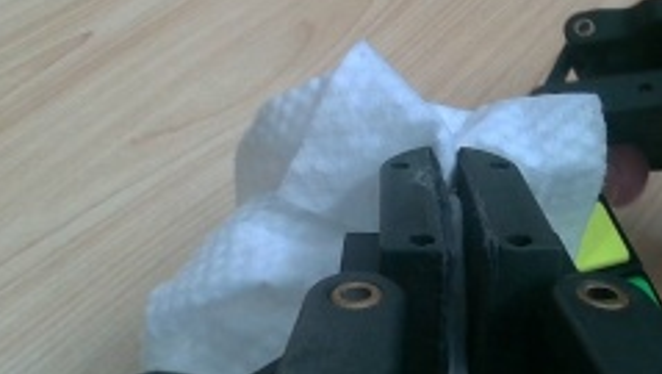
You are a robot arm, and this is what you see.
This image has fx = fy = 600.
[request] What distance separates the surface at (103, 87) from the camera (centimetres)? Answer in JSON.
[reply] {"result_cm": 25.0}
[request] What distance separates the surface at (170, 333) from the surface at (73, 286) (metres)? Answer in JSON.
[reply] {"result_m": 0.096}
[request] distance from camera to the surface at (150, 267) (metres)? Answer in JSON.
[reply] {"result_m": 0.212}
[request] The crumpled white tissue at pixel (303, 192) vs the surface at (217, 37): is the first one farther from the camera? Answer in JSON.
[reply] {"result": false}
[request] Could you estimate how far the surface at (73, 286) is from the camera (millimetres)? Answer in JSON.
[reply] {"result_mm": 206}
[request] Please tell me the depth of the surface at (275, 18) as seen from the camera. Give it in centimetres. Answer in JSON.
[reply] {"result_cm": 27.9}
